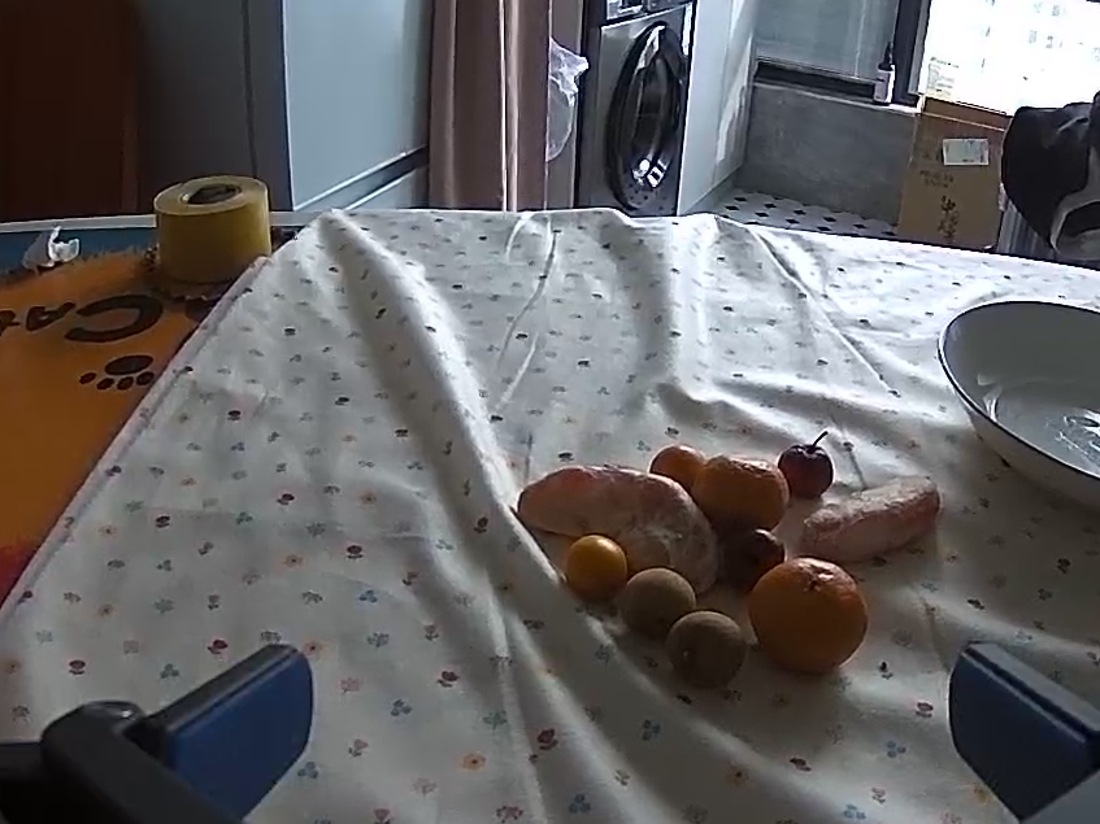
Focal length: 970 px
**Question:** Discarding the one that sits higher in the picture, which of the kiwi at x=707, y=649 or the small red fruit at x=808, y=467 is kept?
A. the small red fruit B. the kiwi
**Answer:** B

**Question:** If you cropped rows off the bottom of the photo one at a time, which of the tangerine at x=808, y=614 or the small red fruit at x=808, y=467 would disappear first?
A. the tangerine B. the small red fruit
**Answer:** A

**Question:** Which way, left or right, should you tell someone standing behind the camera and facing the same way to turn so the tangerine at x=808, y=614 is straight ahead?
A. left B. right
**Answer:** B

